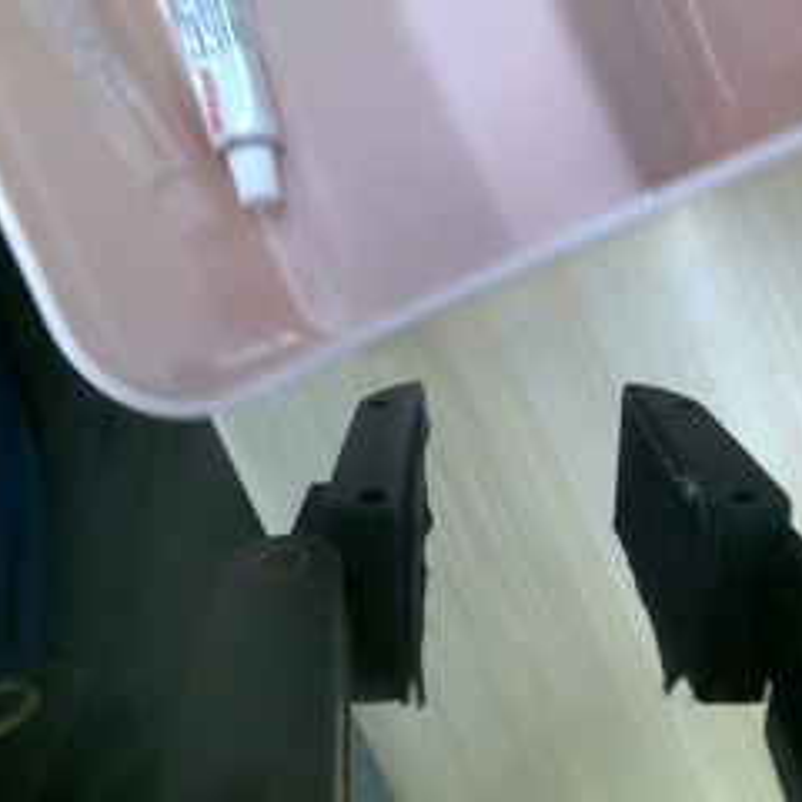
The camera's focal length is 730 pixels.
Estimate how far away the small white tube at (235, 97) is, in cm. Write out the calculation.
Real size ≈ 2.1 cm
Endpoints: (202, 108), (266, 88)
Size in pixels = sqrt((266 - 202)^2 + (108 - 88)^2) = 67 px
Distance = focal length * real size / size in pixels = 730 * 2.1 / 67 = 22.9 cm
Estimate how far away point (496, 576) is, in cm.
25.7
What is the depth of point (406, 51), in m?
0.234
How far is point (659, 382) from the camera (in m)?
0.242
